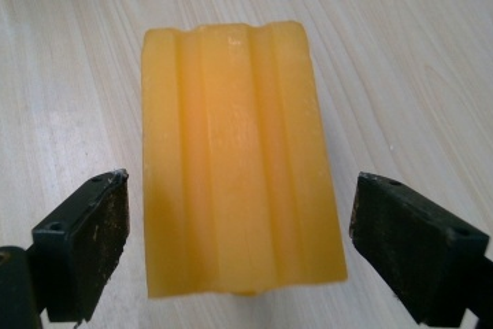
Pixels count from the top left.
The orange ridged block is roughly 7.0 cm across.
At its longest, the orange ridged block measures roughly 10.8 cm.
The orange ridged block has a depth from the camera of 10.8 cm.
